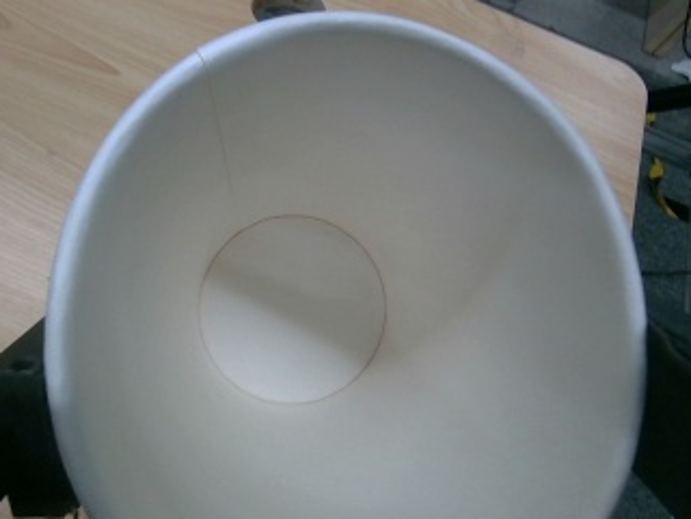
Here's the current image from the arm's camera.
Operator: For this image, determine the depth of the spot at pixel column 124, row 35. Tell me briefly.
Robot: 0.268 meters.
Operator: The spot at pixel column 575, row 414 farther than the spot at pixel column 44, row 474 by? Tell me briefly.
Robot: 0.022 meters behind.
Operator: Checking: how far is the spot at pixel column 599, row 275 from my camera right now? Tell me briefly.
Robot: Roughly 0.079 meters.
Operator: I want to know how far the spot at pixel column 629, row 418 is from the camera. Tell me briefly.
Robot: Looks like 0.075 meters.
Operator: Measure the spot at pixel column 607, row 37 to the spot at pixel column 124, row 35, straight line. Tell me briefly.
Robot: Just about 1.406 meters.
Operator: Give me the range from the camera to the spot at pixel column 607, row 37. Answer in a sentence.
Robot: It's 1.304 meters away.
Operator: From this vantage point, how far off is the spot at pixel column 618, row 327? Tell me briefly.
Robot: Around 0.077 meters.
